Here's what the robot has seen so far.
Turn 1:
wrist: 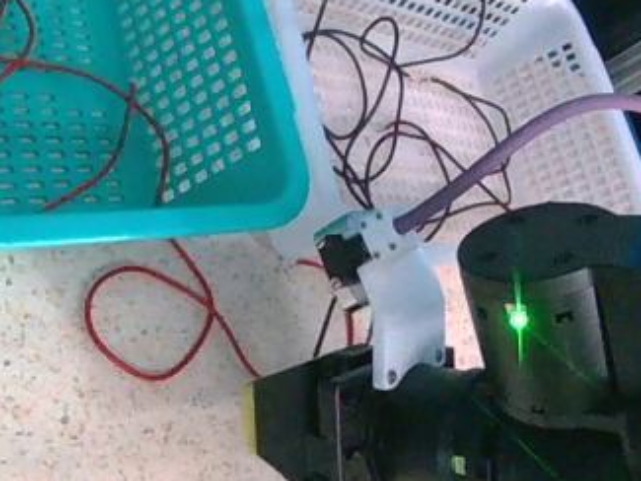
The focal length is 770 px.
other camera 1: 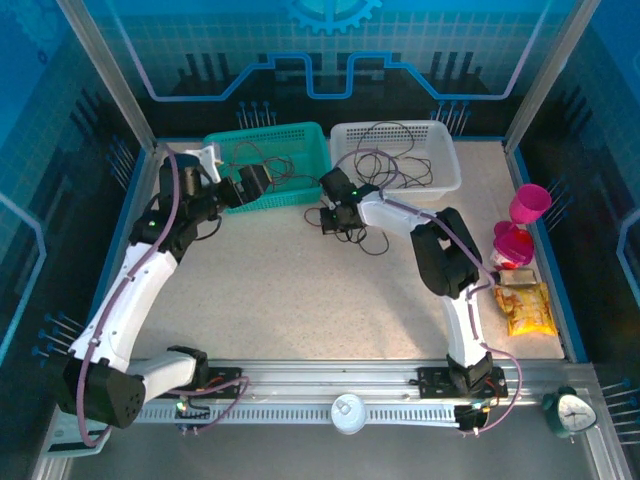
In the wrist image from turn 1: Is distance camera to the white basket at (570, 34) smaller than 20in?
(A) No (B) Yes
(A)
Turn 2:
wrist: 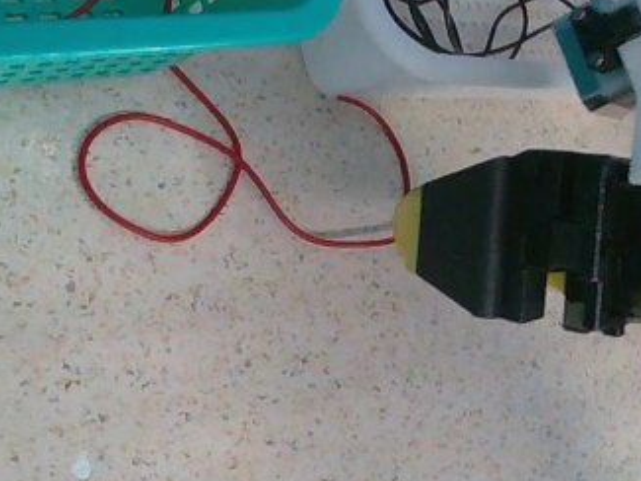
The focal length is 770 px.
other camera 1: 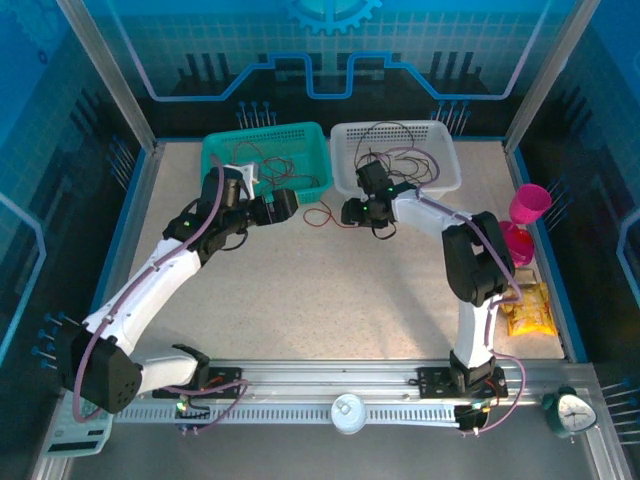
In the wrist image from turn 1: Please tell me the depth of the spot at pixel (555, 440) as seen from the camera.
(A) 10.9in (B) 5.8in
(A)
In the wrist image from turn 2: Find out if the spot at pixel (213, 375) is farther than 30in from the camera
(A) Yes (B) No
(B)
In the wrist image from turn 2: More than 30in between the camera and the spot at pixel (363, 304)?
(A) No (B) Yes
(A)
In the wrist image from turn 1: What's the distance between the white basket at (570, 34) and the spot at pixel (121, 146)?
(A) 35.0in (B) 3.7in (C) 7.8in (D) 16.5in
(D)
